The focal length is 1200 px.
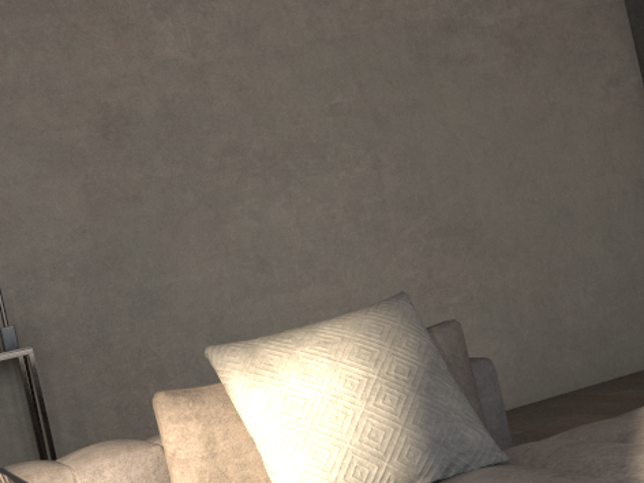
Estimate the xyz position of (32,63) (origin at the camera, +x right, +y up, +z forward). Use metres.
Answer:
(-1.23, 0.75, 5.09)

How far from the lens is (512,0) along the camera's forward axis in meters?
6.06

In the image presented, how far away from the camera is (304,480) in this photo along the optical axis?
8.14 ft

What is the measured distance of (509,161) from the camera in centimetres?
596

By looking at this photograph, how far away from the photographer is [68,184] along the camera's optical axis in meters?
5.10

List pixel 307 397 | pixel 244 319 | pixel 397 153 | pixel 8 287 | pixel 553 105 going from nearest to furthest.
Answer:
1. pixel 307 397
2. pixel 8 287
3. pixel 244 319
4. pixel 397 153
5. pixel 553 105

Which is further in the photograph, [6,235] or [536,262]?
[536,262]

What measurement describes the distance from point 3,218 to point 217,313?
1.01m

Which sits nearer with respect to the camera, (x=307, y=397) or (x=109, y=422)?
(x=307, y=397)

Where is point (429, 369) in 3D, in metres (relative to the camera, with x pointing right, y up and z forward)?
(0.24, -0.29, 2.70)

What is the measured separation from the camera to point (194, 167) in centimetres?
532

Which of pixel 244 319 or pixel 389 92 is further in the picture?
pixel 389 92

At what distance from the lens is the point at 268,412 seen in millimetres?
2575

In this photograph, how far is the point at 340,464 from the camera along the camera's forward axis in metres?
2.50

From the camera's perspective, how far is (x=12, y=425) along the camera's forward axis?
16.1 feet

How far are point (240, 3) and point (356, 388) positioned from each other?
10.6 feet

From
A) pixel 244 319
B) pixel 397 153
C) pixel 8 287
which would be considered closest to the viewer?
pixel 8 287

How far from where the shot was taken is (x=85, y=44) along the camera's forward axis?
17.0 feet

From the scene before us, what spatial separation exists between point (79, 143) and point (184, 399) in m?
2.70

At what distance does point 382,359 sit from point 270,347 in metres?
0.25

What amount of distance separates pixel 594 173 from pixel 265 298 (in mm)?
1895

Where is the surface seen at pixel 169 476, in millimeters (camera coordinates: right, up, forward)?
(-340, -526, 2682)

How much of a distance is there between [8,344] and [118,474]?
219cm
